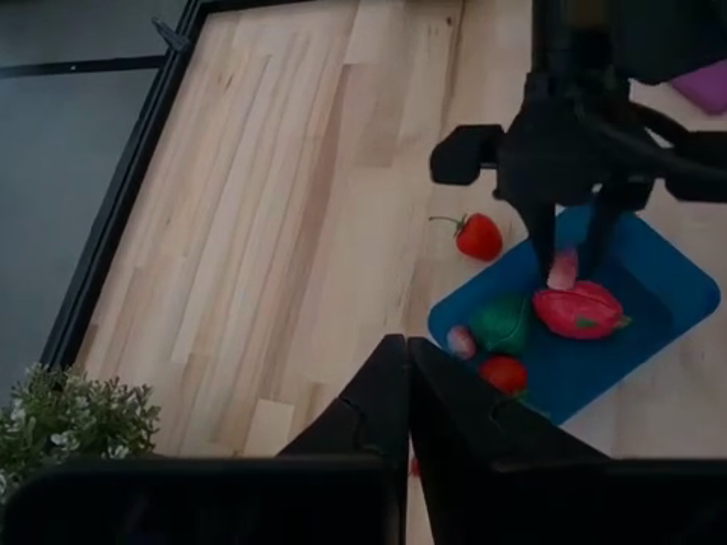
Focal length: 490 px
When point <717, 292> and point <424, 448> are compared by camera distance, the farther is point <717, 292>.
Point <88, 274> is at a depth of 23.7in.
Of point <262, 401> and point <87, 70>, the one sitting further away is point <87, 70>.
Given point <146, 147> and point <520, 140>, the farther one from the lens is point <146, 147>.
